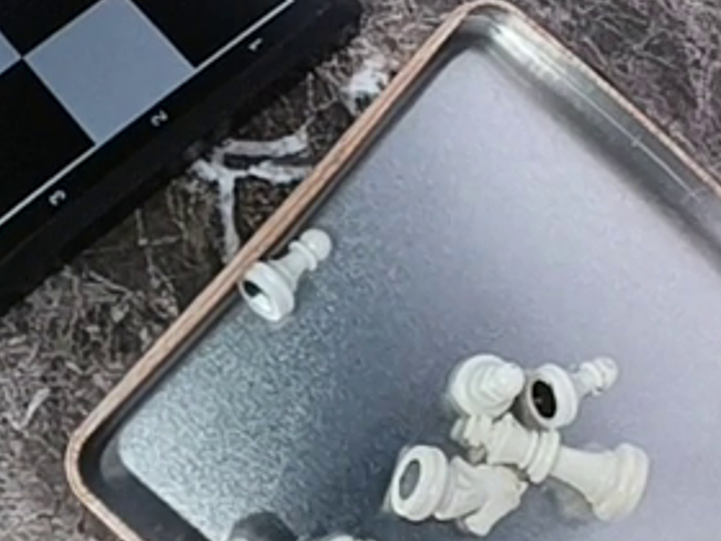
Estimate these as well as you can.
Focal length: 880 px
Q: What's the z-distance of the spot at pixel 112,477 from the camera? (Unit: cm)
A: roughly 20.2 centimetres
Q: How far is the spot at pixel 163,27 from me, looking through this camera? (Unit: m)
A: roughly 0.215 metres
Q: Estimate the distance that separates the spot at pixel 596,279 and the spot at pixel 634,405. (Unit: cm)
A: roughly 3.5 centimetres
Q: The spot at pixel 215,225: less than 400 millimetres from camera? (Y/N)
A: Y
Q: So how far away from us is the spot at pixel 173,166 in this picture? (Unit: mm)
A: roughly 214 millimetres
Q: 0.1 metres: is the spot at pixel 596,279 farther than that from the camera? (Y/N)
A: Y
